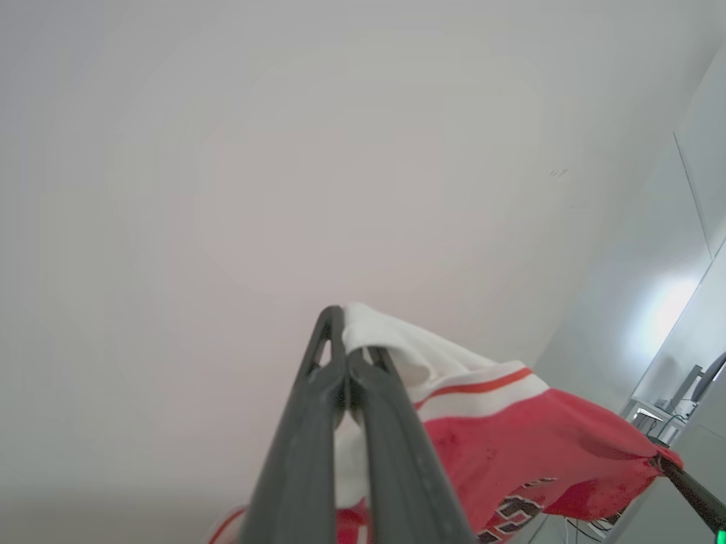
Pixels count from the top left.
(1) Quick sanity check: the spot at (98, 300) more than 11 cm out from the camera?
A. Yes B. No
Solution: A. Yes
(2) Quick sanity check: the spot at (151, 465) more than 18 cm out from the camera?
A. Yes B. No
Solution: A. Yes
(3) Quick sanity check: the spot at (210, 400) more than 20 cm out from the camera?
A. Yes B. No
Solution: A. Yes
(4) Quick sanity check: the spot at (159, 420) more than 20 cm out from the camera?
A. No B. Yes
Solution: B. Yes
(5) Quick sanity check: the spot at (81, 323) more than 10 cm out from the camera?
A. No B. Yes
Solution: B. Yes
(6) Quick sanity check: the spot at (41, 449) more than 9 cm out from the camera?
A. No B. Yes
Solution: B. Yes
